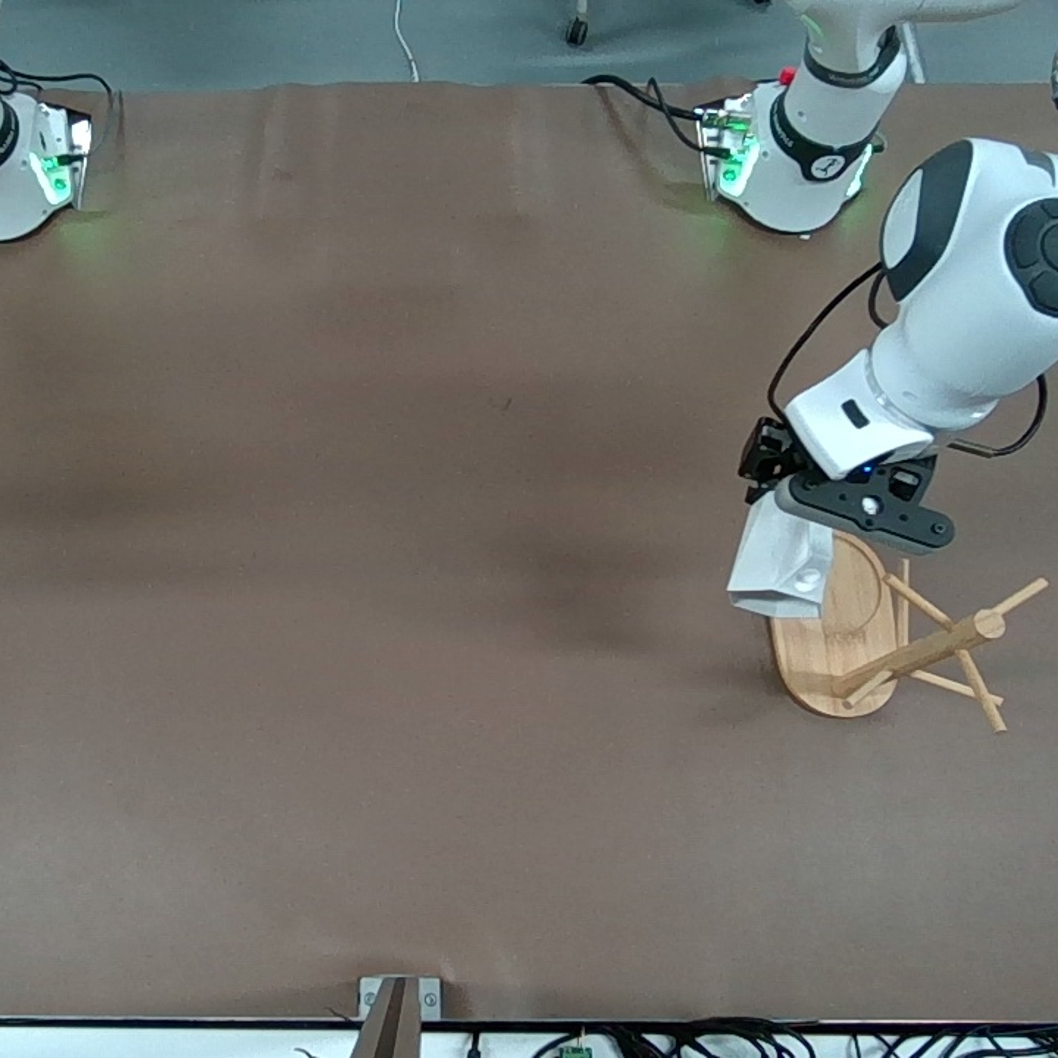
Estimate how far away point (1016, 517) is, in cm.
113.4
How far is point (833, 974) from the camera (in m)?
0.968
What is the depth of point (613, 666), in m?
1.081
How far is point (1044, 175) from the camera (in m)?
0.571
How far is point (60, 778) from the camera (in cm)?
105.2
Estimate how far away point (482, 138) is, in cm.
132.9
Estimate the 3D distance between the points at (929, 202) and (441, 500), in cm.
64.0
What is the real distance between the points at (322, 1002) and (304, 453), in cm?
61.2
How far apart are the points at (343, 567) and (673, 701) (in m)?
0.404
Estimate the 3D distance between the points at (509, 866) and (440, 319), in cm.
67.1
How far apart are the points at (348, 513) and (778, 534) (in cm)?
50.9
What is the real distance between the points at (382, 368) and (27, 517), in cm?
47.5
